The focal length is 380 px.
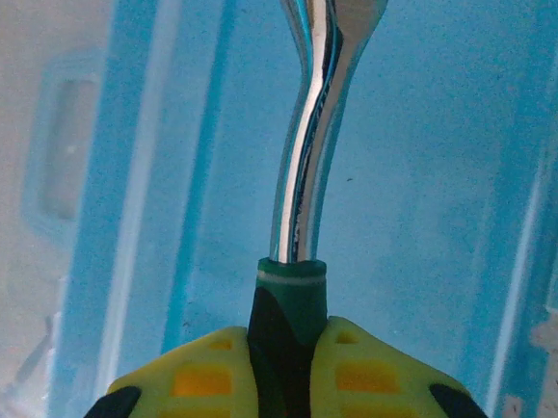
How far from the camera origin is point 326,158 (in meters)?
0.079

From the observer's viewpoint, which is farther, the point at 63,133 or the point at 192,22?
the point at 63,133

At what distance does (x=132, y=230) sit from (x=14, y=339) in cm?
14.3

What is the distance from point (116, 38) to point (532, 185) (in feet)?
0.811

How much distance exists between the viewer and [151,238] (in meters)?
0.223

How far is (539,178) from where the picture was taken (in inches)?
5.62

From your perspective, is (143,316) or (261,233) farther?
(143,316)

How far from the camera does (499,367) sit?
14.7 centimetres

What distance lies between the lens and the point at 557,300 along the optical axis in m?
0.139

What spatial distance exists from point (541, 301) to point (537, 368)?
0.025m

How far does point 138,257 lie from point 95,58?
137 millimetres

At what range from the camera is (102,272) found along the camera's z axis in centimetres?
23.9

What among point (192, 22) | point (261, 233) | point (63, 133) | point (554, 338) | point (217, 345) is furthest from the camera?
point (63, 133)

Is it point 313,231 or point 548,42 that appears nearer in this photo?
point 313,231

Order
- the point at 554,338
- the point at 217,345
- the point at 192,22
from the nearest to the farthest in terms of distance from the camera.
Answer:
the point at 217,345 < the point at 554,338 < the point at 192,22

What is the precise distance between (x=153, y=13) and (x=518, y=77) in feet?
0.662

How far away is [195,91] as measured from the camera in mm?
212

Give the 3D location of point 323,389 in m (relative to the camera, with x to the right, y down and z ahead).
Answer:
(0.007, 0.030, 0.063)

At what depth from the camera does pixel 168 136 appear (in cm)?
22.0

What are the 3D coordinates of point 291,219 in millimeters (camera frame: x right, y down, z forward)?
(3, 2, 80)

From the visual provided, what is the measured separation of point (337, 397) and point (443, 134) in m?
0.130

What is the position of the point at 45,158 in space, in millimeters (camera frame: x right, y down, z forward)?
(-167, -36, 267)

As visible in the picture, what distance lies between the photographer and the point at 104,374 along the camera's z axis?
237 mm
